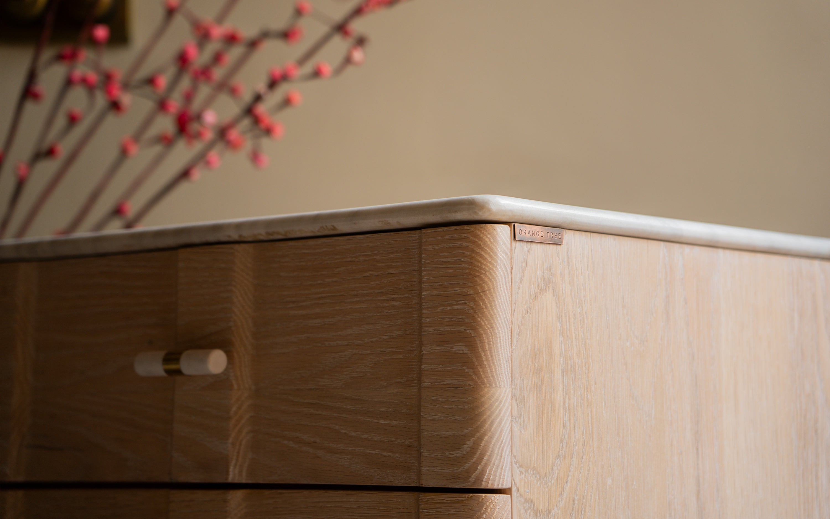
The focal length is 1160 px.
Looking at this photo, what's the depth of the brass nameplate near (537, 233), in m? 0.805 meters
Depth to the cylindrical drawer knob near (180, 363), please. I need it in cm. 86.9 centimeters
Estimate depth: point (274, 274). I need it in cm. 88.0 centimeters
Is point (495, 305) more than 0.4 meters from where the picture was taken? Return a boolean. True
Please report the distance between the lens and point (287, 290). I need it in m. 0.872 meters
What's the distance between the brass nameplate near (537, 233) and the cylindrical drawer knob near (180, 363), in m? 0.285 meters
